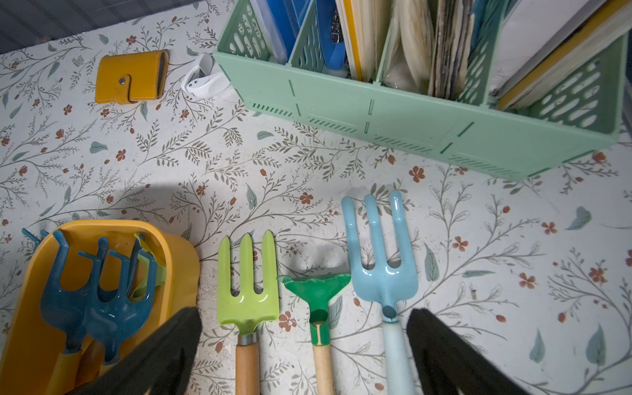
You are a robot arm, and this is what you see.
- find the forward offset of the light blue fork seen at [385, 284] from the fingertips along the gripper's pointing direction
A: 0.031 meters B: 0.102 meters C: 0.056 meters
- B
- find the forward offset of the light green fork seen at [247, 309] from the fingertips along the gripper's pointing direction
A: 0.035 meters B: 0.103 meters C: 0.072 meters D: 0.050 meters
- B
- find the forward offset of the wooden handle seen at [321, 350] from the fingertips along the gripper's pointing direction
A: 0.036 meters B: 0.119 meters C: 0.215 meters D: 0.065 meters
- D
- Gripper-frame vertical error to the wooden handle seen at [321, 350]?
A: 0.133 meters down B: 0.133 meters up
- A
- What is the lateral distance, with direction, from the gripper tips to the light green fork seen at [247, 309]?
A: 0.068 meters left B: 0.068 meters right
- A
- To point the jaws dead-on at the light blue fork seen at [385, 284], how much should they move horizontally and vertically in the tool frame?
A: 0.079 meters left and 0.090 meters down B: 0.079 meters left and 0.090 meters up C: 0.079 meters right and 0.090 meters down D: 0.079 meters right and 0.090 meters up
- C
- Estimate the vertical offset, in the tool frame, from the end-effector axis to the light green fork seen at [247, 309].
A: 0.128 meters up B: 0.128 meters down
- B
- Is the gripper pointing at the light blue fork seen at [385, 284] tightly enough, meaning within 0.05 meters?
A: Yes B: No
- B
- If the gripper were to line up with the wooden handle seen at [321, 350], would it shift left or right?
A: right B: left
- A
